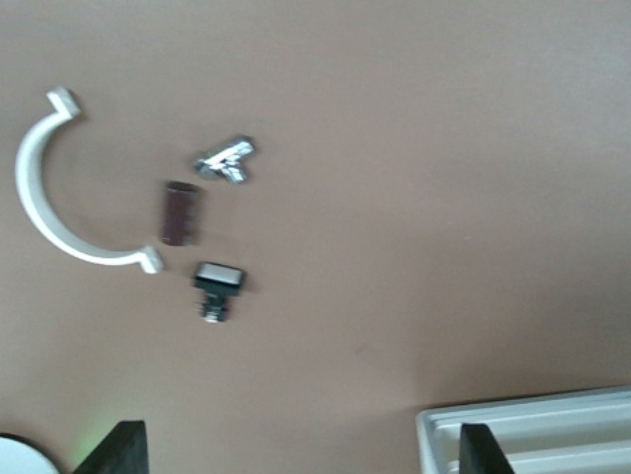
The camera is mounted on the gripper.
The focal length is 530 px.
In camera coordinates, the spot at pixel <564, 271> has a depth of 22.4 inches.
In camera coordinates, the spot at pixel <583, 110> has a depth of 20.1 inches.
In camera coordinates, the spot at pixel <2, 272> has a depth of 23.5 inches.
